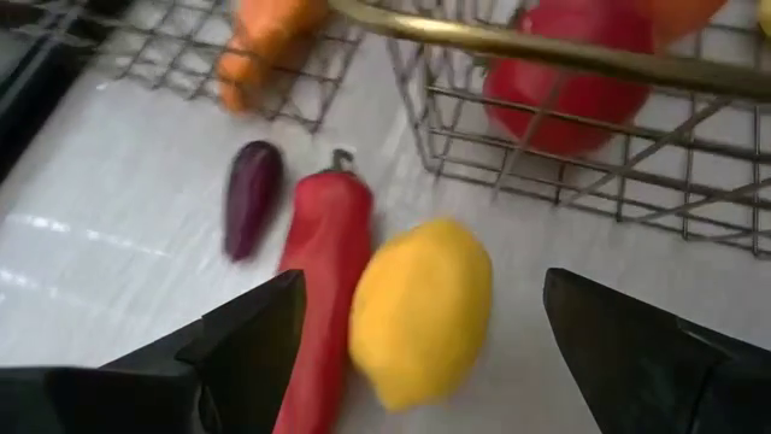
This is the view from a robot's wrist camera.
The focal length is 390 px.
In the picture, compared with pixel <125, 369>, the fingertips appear higher.
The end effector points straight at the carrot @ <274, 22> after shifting 2.7 inches left and 3.3 inches up.
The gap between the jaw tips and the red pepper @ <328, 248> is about 2.2 inches.
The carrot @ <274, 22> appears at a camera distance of 7.7 inches.
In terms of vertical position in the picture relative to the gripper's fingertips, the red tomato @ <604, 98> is further up.
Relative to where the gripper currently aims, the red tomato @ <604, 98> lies 2.6 inches right and 1.9 inches up.
